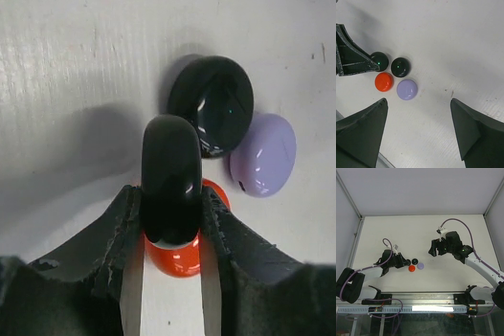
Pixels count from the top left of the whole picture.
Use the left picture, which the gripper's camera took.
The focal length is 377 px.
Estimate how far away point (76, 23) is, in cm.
13.5
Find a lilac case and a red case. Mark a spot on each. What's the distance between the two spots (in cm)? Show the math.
Lilac case: at (263, 153), depth ~ 20.2 cm
Red case: at (177, 260), depth ~ 16.9 cm
Difference in the image plane ~ 6.7 cm
Depth difference = 20.2 - 16.9 = 3.3 cm
Straight-line distance = sqrt(difference in the image plane**2 + depth difference**2) = sqrt(6.7**2 + 3.3**2) = 7.5 cm
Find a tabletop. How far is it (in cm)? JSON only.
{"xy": [10, 38], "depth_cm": 12.0}
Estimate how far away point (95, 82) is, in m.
0.14
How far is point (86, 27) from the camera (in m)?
0.14
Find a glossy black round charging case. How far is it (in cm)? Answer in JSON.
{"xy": [213, 105], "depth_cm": 16.4}
